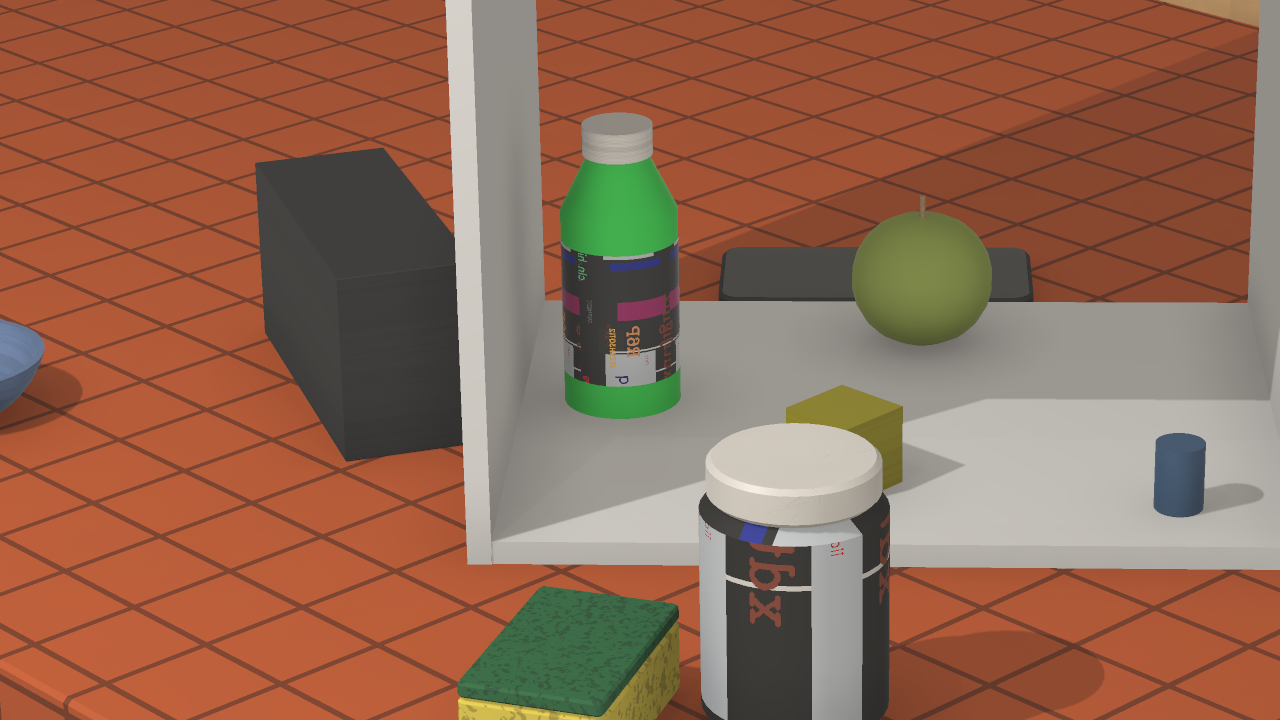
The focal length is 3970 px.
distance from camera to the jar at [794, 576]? 1.40 m
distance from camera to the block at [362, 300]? 1.66 m
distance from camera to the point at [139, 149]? 2.07 m
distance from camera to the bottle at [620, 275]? 1.67 m
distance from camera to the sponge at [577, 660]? 1.43 m
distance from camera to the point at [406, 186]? 1.76 m
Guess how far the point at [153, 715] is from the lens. 1.47 m
